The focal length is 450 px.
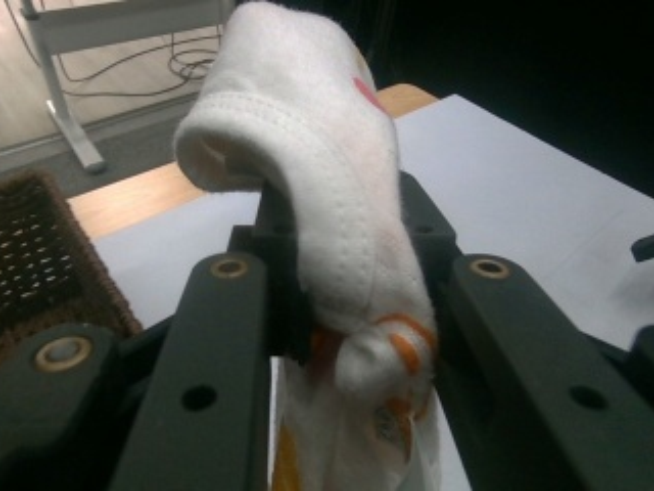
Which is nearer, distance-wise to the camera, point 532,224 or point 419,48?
point 532,224

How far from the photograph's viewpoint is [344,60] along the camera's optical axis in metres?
0.111

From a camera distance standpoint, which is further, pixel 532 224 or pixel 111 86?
pixel 111 86

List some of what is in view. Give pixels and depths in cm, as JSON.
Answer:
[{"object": "white cloth", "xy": [321, 185], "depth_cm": 8.6}]

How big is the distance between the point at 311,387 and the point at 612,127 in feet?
3.913

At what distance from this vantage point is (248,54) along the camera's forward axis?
103mm

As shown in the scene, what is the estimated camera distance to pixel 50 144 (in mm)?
1572

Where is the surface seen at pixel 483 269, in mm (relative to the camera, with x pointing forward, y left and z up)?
(83, -28, -4)

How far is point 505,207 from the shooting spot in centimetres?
53.7

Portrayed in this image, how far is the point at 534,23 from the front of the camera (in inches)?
44.97

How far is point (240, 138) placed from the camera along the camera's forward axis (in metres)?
0.091

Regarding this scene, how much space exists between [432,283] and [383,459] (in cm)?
3.6

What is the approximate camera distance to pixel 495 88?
4.231ft

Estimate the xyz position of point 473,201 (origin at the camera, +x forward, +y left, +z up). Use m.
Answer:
(0.537, -0.173, 0.052)

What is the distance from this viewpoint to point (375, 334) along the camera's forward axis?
81 mm

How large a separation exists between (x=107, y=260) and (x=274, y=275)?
1.226 feet

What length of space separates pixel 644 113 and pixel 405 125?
0.667 metres

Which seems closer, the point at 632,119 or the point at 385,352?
the point at 385,352
